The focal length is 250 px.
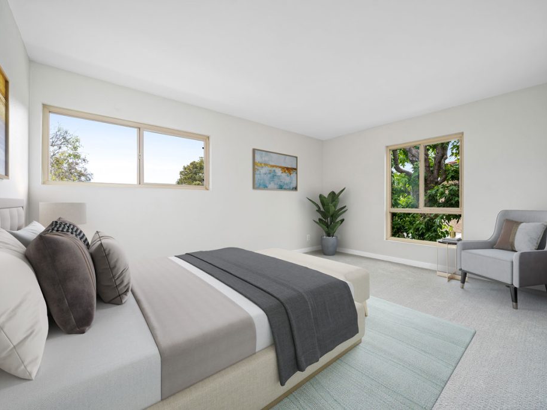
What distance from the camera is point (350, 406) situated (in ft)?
4.39

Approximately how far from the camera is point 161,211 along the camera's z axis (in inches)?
141

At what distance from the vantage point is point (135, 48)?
2489 millimetres

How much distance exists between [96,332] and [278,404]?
3.23 ft

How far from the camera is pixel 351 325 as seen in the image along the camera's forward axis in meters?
1.65

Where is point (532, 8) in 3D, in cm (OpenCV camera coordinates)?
(196, -149, 181)

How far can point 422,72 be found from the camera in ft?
8.98

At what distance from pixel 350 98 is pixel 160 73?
2.40m

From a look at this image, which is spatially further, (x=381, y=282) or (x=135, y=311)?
(x=381, y=282)

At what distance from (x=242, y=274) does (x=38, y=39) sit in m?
2.82

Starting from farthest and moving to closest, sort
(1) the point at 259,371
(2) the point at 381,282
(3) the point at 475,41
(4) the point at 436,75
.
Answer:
(2) the point at 381,282 → (4) the point at 436,75 → (3) the point at 475,41 → (1) the point at 259,371

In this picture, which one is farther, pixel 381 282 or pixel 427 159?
pixel 427 159

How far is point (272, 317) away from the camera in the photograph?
1312mm

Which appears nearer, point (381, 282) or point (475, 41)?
point (475, 41)

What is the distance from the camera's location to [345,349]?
1.78 metres

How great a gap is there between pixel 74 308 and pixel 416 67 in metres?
3.40

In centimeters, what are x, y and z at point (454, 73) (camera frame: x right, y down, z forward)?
(203, -147, 272)

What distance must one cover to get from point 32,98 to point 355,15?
10.8 feet

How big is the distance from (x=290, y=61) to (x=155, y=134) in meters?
2.17

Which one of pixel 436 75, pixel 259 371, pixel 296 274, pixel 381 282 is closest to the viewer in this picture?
pixel 259 371

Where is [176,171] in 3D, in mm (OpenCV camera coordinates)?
(-1416, -490, 3824)

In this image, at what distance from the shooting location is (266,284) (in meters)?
1.63

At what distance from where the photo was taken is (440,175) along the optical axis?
3.93 meters
